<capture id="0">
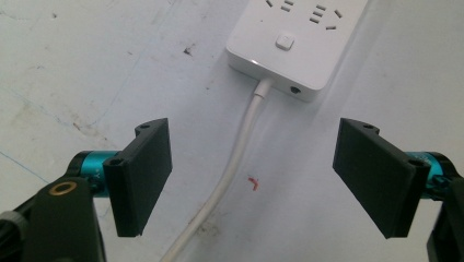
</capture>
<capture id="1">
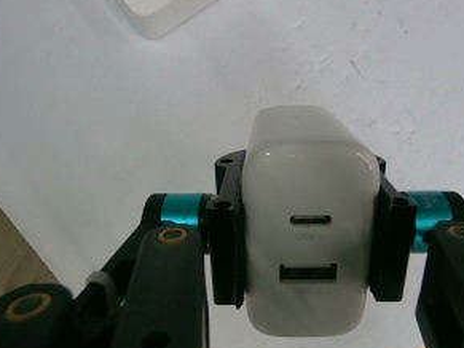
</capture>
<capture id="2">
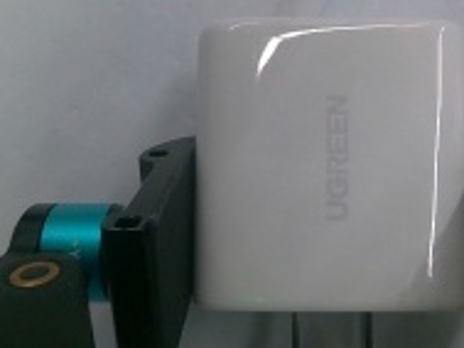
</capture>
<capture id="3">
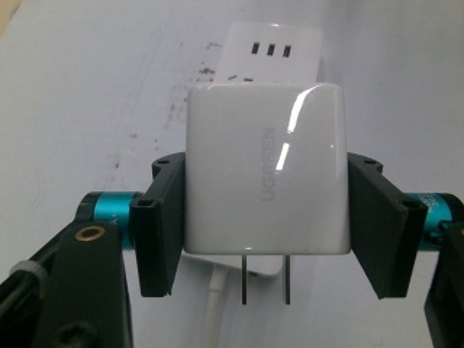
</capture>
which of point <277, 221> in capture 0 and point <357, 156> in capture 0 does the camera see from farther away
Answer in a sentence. Between point <357, 156> in capture 0 and point <277, 221> in capture 0, the one that lies farther from the camera is point <277, 221> in capture 0.
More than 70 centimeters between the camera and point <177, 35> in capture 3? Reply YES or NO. NO
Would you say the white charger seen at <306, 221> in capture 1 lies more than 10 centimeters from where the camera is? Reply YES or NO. NO
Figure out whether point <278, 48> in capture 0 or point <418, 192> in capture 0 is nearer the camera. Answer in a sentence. Comparing point <418, 192> in capture 0 and point <278, 48> in capture 0, the smaller distance from the camera belongs to point <418, 192> in capture 0.
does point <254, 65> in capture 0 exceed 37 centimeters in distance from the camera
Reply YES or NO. NO
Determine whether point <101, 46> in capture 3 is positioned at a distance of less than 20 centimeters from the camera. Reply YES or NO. NO
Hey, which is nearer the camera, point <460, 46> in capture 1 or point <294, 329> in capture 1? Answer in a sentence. Of point <460, 46> in capture 1 and point <294, 329> in capture 1, the lower depth value goes to point <294, 329> in capture 1.
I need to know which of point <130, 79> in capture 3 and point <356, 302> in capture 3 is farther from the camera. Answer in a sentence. Of point <130, 79> in capture 3 and point <356, 302> in capture 3, the more distant from the viewpoint is point <130, 79> in capture 3.
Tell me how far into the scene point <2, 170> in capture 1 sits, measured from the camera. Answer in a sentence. By my estimate, point <2, 170> in capture 1 is 22.2 centimeters from the camera.
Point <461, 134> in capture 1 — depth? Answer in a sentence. Point <461, 134> in capture 1 has a depth from the camera of 23.6 centimeters.
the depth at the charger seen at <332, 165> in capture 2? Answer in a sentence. The range from the camera to the charger seen at <332, 165> in capture 2 is 7.8 centimeters.
